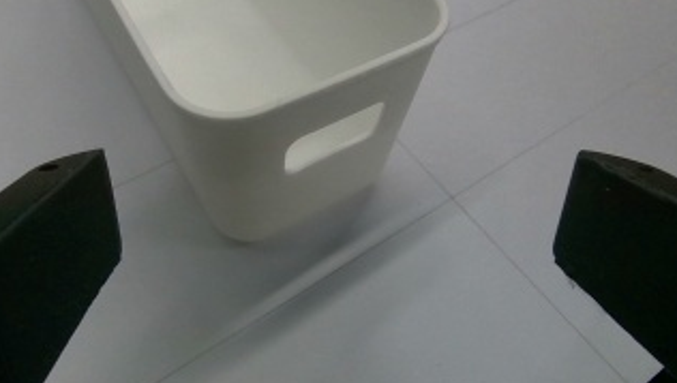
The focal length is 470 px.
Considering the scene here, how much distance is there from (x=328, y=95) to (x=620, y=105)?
21.4 centimetres

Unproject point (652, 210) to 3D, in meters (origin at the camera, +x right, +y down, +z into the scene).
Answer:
(0.048, 0.003, 0.075)

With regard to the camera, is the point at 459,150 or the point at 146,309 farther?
the point at 459,150

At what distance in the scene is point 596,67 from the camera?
29.0 centimetres

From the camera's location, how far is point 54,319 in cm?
6.8

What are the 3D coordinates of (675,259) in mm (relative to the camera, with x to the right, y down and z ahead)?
(50, 10, 72)

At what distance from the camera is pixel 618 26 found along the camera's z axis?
314 mm

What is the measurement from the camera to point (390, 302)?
0.646ft

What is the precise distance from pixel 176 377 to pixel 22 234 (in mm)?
129

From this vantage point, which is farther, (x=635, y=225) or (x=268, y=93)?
(x=268, y=93)

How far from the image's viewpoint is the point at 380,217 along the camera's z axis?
0.22 meters

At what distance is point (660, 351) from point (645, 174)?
0.093 feet

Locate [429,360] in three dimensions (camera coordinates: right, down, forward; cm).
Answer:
(3.6, 6.7, 18.5)

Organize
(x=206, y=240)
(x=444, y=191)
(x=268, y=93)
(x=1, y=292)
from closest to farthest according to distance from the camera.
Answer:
(x=1, y=292) → (x=206, y=240) → (x=444, y=191) → (x=268, y=93)

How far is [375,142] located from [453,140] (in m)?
0.08

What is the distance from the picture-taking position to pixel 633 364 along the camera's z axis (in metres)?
0.19

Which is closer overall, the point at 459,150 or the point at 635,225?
the point at 635,225

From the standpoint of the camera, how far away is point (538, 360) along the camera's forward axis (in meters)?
0.19

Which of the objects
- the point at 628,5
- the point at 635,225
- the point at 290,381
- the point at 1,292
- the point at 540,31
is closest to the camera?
the point at 1,292

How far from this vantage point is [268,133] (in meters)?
0.14

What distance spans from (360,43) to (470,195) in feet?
0.29

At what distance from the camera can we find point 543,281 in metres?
0.21

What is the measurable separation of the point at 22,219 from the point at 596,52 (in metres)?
0.32
